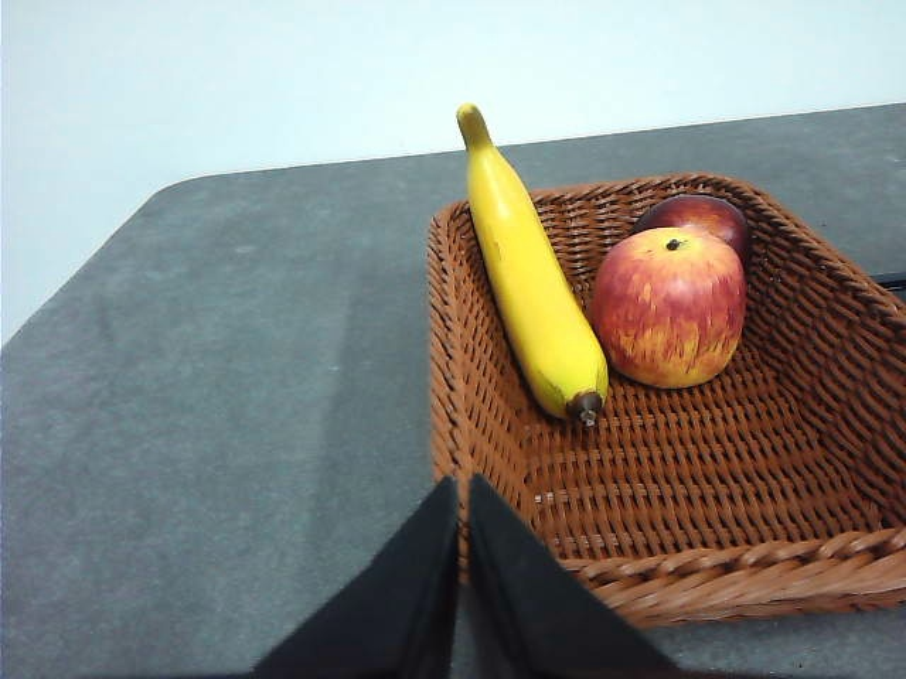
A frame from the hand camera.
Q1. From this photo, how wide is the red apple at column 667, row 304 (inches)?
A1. 2.7in

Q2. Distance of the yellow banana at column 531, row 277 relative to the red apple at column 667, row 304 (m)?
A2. 0.073m

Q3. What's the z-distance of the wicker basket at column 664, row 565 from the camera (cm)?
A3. 17.7cm

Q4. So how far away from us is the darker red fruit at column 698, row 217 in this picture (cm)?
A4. 33.1cm

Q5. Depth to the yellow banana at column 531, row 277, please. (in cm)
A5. 32.6cm

